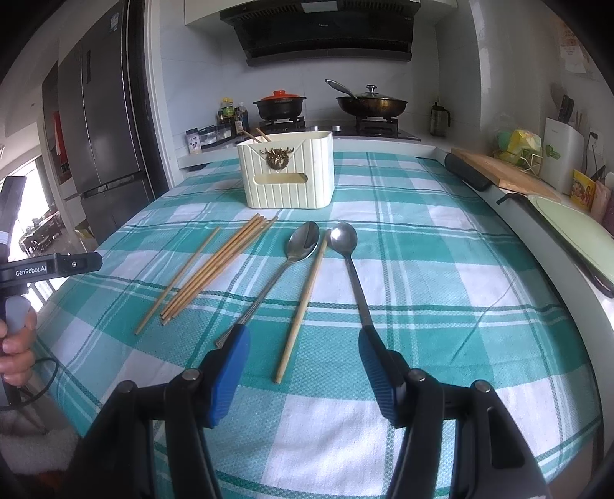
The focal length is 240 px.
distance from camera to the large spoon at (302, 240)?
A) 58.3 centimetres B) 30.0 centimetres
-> B
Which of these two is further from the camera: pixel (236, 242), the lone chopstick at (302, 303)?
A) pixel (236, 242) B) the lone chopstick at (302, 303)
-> A
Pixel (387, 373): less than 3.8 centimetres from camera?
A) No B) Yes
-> A
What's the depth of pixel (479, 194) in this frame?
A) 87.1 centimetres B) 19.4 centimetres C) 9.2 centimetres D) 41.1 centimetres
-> D
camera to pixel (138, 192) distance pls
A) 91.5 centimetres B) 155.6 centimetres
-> A
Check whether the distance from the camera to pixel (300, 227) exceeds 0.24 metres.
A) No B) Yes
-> B
